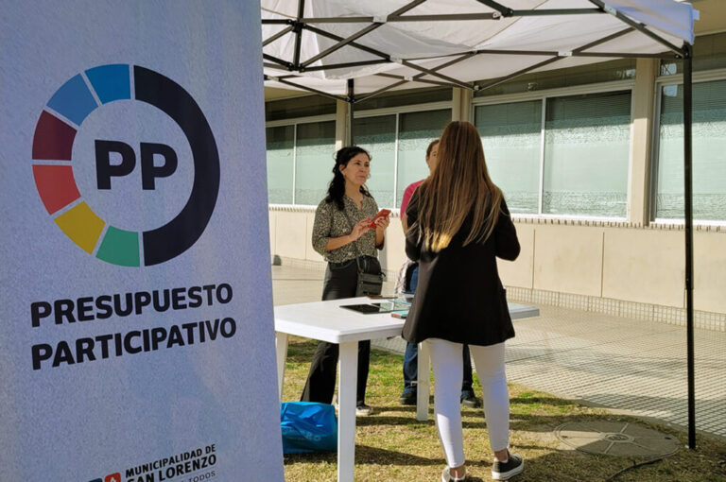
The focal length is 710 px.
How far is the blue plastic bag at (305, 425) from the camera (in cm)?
404.3
